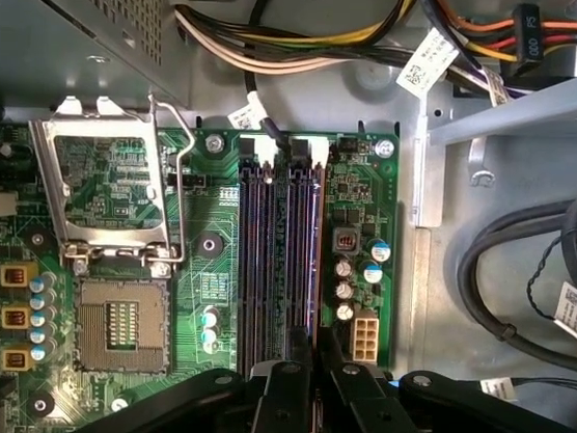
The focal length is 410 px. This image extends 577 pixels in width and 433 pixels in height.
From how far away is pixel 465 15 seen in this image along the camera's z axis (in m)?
0.158

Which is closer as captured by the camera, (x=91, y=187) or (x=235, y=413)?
(x=235, y=413)

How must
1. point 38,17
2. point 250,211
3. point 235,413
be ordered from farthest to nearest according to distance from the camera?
point 250,211 → point 235,413 → point 38,17

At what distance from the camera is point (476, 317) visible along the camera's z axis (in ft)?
0.616

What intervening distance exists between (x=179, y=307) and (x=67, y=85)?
0.324 ft

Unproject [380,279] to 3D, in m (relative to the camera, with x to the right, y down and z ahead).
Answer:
(0.040, 0.028, 0.180)

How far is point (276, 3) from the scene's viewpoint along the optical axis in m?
0.179

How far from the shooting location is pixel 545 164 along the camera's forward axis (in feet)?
0.620

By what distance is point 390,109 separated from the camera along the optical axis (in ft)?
0.603

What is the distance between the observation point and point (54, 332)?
17.9 cm

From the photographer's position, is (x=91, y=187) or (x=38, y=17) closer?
(x=38, y=17)

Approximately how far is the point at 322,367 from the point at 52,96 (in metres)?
0.139

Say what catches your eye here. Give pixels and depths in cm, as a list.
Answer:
- motherboard (211, 301): 18.0 cm
- open processor socket (94, 327): 17.8 cm

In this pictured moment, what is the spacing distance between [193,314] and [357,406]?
10.6 centimetres

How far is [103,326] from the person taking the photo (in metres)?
0.178

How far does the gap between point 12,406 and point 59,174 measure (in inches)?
4.33

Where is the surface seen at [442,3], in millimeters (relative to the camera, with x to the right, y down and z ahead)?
(51, -71, 135)

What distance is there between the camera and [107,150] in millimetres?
173
